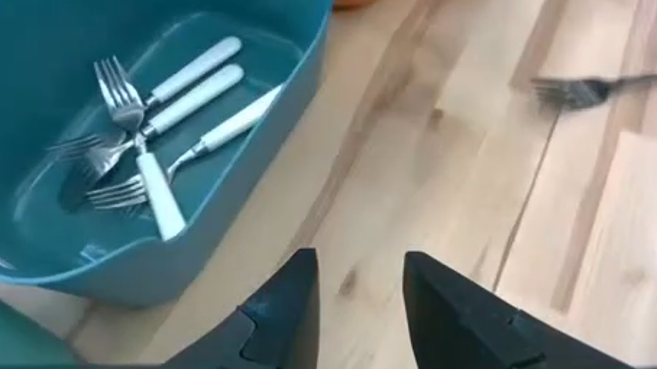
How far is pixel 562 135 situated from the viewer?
347mm

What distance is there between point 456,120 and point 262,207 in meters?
0.16

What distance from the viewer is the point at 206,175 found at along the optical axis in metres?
0.34

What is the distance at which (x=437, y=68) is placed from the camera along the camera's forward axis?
1.250 ft

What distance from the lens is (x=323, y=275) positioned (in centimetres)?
30.3

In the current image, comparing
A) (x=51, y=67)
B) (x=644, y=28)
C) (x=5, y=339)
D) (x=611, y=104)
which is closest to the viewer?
(x=5, y=339)

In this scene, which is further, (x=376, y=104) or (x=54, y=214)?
(x=376, y=104)

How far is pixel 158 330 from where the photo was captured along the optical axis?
0.943 feet

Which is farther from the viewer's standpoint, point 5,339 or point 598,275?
point 598,275

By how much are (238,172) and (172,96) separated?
0.14 meters

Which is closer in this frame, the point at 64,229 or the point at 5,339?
the point at 5,339

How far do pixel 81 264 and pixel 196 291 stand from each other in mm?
78

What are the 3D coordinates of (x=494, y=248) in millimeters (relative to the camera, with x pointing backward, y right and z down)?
(-308, 108, 42)

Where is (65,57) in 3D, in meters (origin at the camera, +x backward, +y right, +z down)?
(-0.335, -0.191, -0.092)

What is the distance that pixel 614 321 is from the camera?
0.28 meters

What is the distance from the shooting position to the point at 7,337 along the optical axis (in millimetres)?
188

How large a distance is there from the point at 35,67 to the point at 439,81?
0.29 meters

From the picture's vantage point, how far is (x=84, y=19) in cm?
33.8

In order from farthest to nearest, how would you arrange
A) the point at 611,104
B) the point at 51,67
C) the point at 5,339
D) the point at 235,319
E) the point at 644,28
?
the point at 644,28
the point at 611,104
the point at 51,67
the point at 5,339
the point at 235,319

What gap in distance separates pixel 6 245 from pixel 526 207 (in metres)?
0.34

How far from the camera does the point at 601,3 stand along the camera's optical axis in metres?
0.41

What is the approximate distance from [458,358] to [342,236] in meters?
0.24

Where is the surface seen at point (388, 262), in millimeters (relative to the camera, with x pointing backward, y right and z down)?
(-305, 39, 51)
